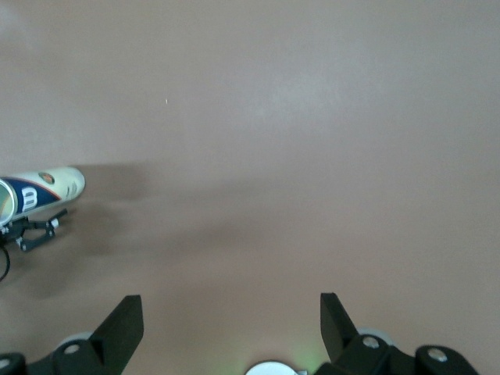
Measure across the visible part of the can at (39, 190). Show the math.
Physical span ≈ 6.9 cm
Edge pixels: (36, 171), (43, 209)
Span in the image = √((43 − 36)² + (209 − 171)²) = 39 px
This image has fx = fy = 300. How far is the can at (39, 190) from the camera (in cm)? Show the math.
Distance from the camera = focal length × physical span ÷ span in the image = 300 × 6.9 ÷ 39 = 53.1 cm
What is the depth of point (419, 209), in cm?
66.1
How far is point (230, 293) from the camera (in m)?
0.705
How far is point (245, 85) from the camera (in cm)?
62.3
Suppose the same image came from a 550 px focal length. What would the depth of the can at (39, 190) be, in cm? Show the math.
Distance from the camera = focal length × physical span ÷ span in the image = 550 × 6.9 ÷ 39 = 97.3 cm
